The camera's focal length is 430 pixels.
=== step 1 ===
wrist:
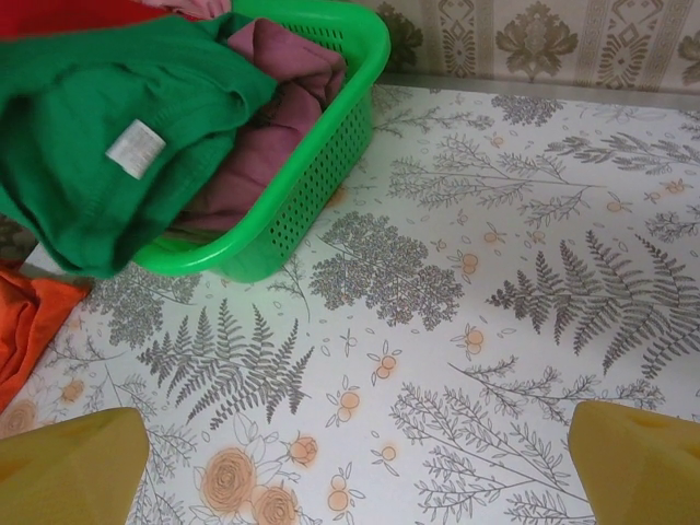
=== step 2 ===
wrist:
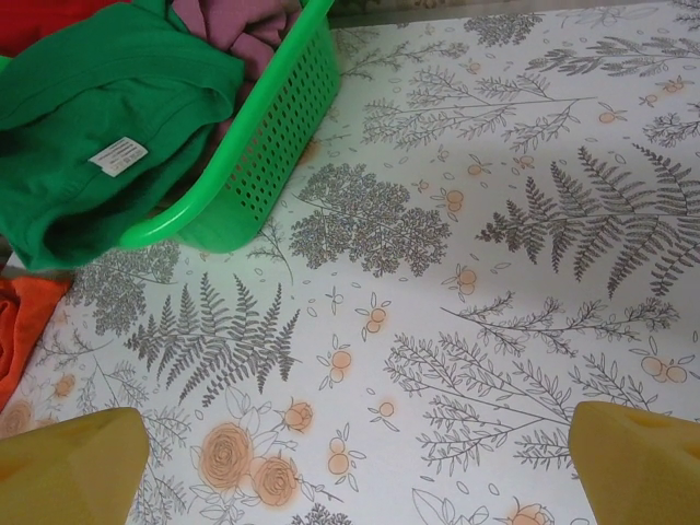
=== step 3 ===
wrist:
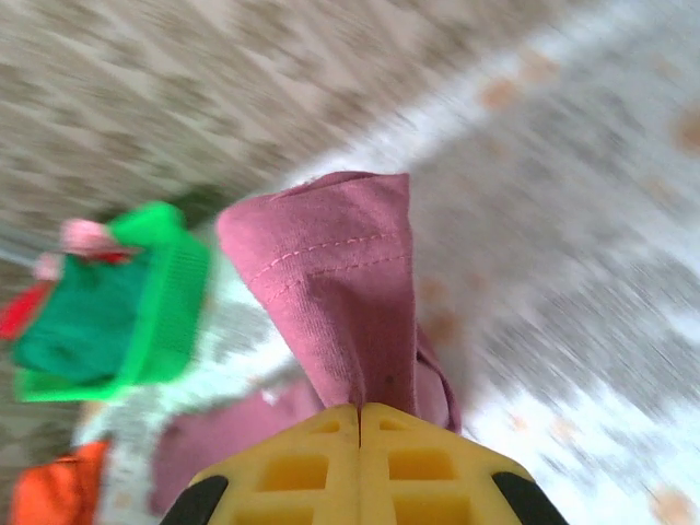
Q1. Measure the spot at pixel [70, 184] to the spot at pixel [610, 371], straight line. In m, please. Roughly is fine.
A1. 0.74 m

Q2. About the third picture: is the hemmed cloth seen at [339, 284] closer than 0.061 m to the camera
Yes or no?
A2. no

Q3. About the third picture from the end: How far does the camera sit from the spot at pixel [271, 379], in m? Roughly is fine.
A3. 0.32 m

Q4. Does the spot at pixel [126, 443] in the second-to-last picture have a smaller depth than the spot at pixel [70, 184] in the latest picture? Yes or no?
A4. yes

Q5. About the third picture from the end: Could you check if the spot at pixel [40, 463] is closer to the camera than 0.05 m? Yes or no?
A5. no

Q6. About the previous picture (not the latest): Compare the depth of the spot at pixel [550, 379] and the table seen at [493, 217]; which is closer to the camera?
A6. the spot at pixel [550, 379]

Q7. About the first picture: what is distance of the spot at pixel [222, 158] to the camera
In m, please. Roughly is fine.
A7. 0.29 m

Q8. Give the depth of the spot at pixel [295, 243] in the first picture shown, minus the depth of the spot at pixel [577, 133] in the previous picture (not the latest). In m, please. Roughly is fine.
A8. 0.08 m

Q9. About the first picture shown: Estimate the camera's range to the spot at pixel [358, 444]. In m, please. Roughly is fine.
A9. 0.28 m

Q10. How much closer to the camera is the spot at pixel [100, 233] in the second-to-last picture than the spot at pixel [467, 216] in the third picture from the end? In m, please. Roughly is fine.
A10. 0.09 m

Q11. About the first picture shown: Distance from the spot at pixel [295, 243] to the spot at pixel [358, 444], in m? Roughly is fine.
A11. 0.17 m

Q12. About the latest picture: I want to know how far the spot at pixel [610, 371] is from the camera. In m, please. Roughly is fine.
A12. 0.28 m

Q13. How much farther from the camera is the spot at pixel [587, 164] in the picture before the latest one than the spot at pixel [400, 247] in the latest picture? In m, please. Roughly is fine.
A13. 0.15 m

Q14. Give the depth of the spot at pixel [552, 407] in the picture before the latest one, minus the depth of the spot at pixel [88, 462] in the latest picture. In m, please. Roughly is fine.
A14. -0.37 m

